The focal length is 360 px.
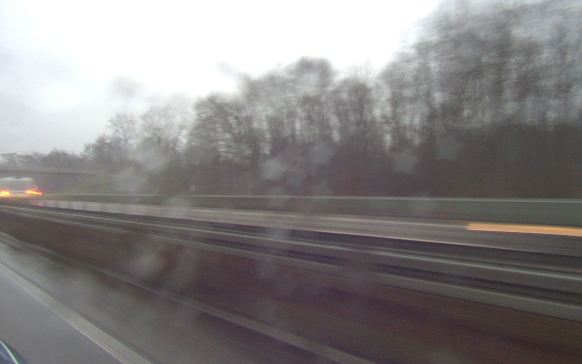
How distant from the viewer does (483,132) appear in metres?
34.1

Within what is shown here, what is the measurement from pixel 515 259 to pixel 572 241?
17.5 inches

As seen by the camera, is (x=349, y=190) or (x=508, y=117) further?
(x=508, y=117)

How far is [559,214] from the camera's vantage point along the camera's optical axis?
2675 millimetres

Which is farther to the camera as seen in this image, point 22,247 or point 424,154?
point 424,154

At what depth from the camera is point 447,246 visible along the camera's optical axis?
3.72 metres

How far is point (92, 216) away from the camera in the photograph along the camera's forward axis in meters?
8.97

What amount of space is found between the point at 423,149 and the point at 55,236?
3417 cm

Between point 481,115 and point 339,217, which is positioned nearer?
point 339,217

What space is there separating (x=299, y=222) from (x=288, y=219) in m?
0.23

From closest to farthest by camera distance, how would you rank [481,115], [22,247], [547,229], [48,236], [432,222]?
[547,229] < [432,222] < [22,247] < [48,236] < [481,115]

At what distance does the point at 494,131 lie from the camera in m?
31.3

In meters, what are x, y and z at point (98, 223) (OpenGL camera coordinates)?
(-4.49, -0.95, -8.44)

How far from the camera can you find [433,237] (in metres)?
3.42

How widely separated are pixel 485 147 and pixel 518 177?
3795 centimetres

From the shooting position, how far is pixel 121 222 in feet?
24.4

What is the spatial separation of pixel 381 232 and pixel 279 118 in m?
61.7

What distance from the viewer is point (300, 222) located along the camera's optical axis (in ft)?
14.4

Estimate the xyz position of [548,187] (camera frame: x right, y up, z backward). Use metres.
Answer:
(2.03, -0.04, -2.76)

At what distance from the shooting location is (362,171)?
3770 mm

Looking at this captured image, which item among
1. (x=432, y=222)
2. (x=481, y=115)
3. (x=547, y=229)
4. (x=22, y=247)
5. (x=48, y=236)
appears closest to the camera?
(x=547, y=229)

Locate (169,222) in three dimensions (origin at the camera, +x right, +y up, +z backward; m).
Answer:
(-2.62, -0.85, -7.74)

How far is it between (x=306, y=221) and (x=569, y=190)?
258 cm
